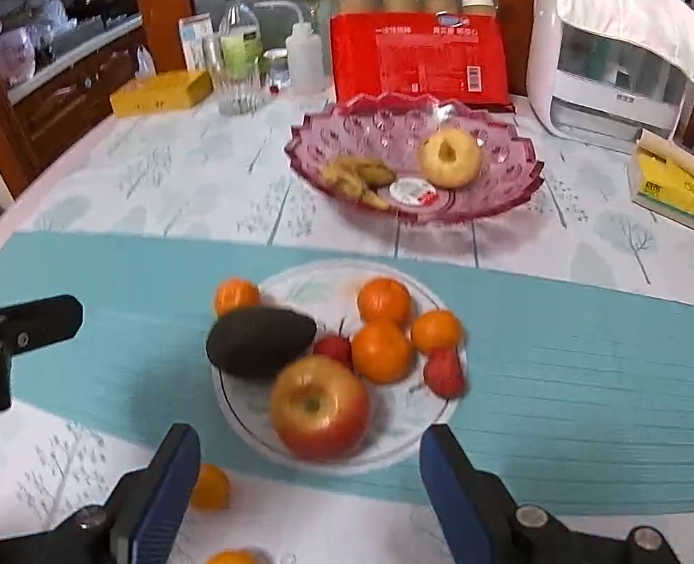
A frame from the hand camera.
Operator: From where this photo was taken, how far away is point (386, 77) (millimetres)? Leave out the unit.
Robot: 604
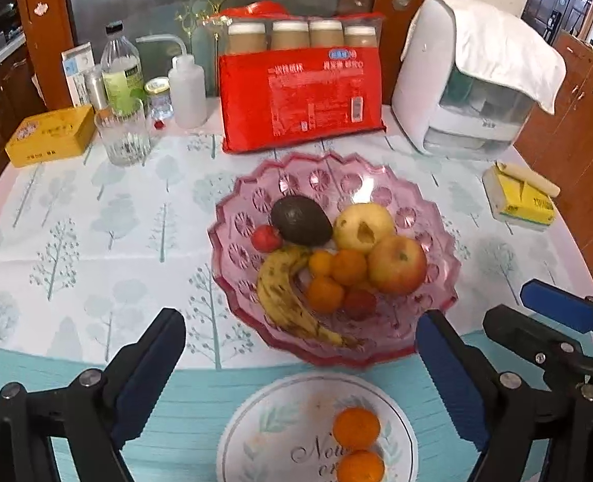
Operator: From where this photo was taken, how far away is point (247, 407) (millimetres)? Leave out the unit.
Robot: 286
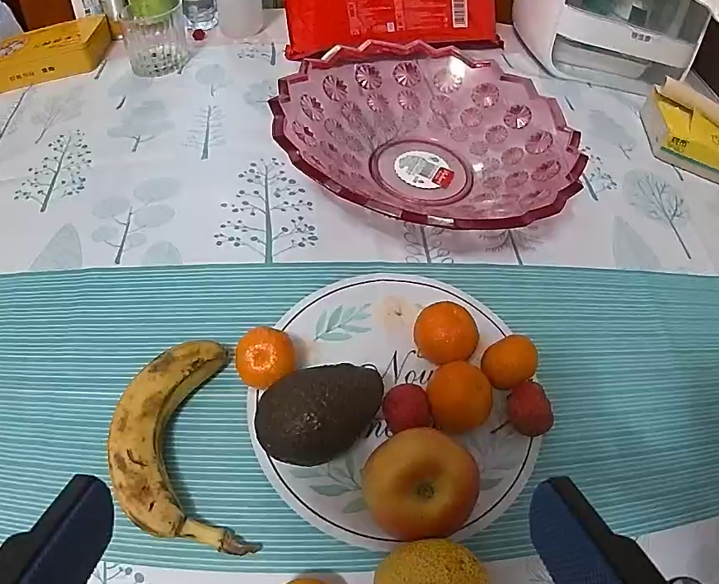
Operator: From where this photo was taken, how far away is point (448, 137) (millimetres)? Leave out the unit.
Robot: 502
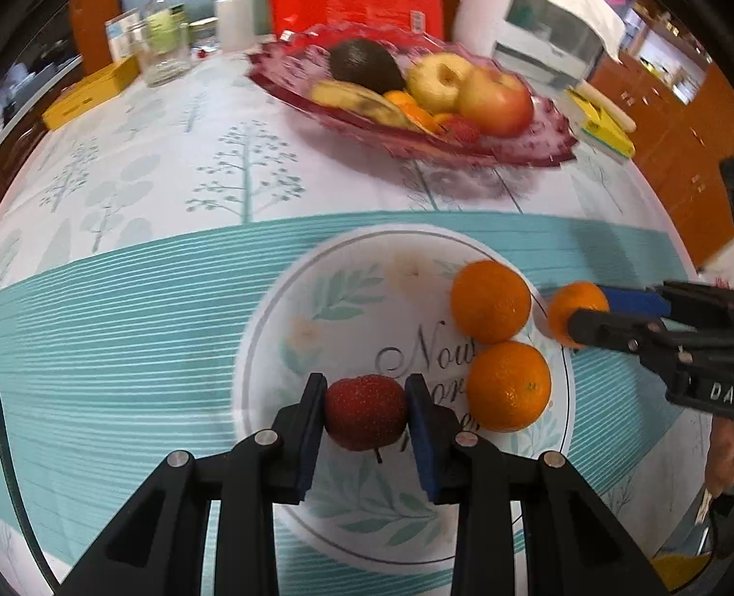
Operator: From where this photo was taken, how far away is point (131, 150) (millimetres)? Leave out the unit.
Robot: 197
